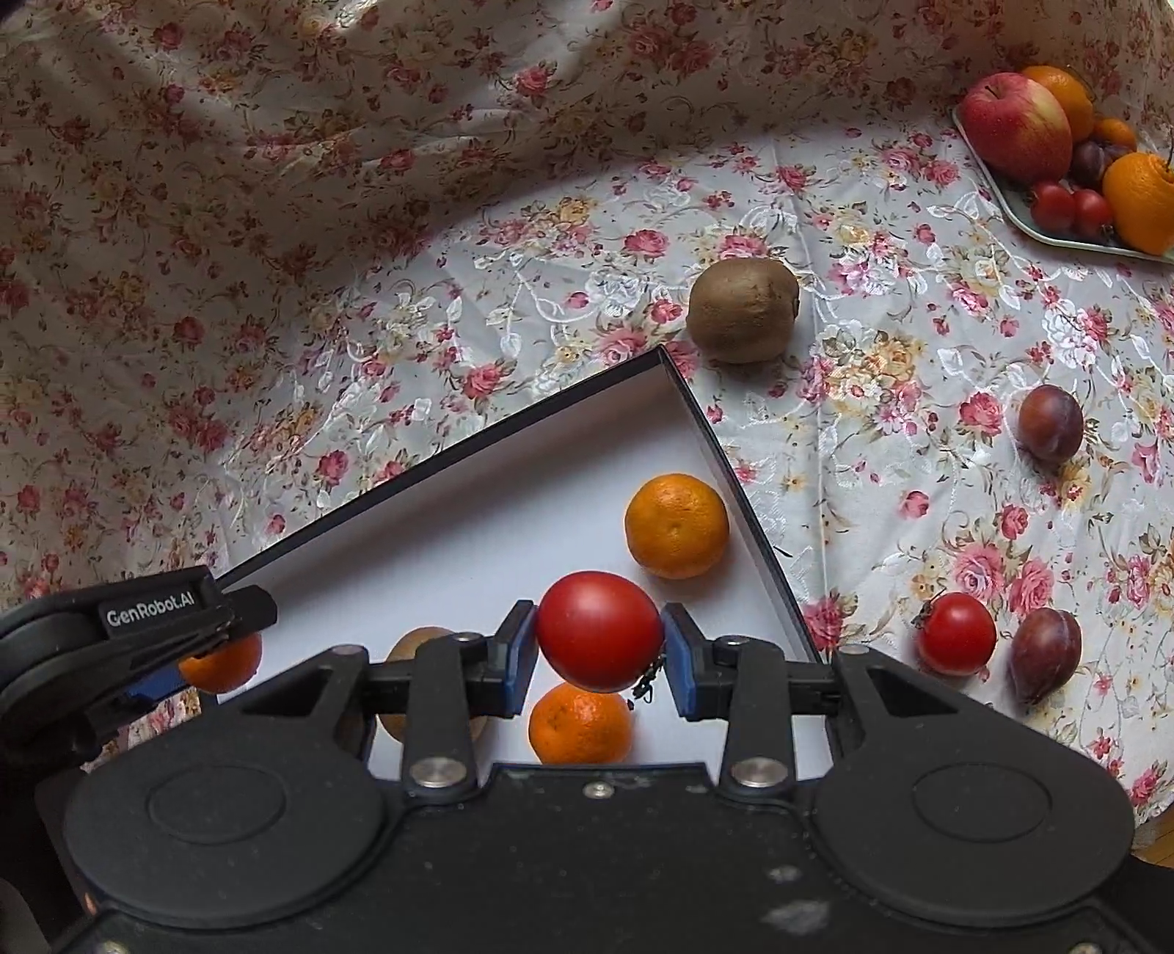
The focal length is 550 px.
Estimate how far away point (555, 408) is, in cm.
23.5
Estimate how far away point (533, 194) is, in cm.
33.3
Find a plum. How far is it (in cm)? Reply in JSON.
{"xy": [1045, 647], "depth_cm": 15.6}
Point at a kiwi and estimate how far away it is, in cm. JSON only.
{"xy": [743, 303], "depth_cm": 22.1}
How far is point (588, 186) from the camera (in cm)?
32.1
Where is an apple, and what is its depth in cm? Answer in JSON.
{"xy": [996, 111], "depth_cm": 19.8}
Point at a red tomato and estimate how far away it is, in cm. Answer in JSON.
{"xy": [596, 624], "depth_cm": 11.4}
